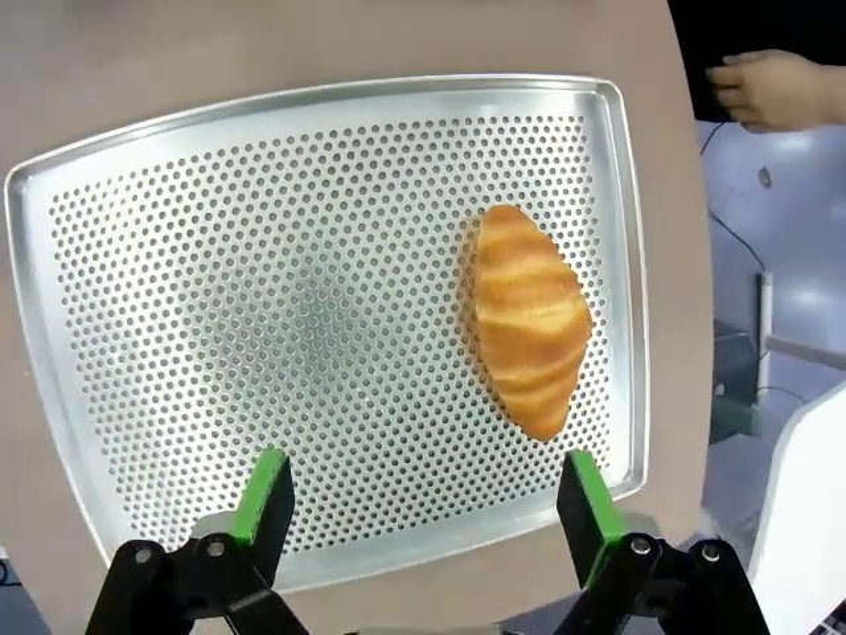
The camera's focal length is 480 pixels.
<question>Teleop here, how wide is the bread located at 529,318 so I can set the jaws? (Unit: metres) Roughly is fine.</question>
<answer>0.07 metres</answer>
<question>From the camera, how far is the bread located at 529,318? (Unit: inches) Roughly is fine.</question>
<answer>10 inches</answer>
